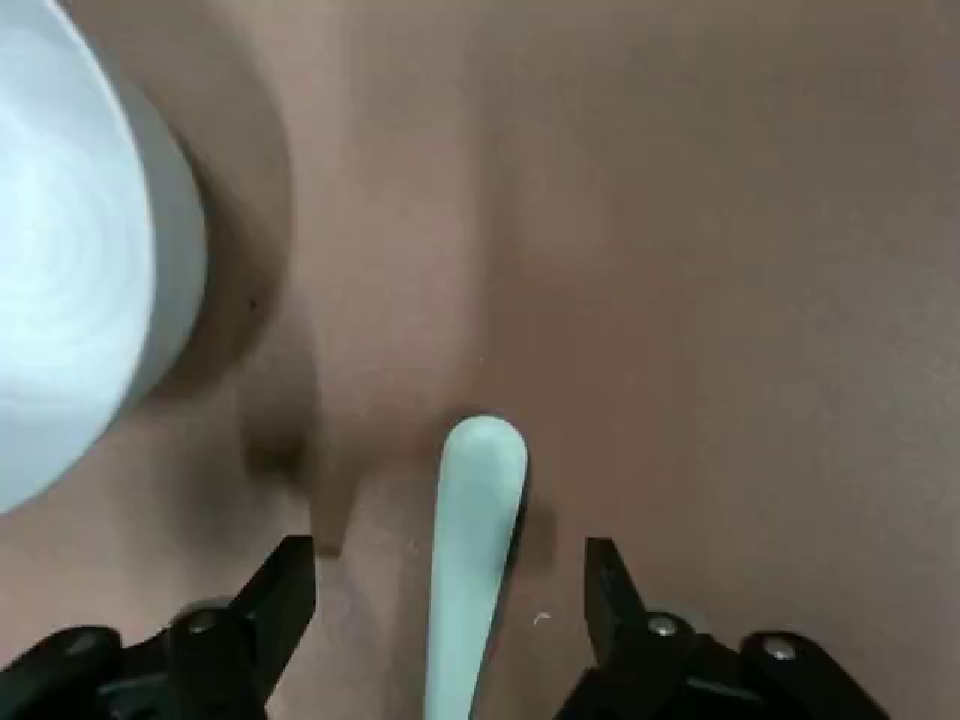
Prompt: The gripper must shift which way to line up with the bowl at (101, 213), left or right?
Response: Left.

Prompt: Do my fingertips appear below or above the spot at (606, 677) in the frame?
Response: Above.

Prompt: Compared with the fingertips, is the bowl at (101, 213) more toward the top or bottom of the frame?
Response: Top.

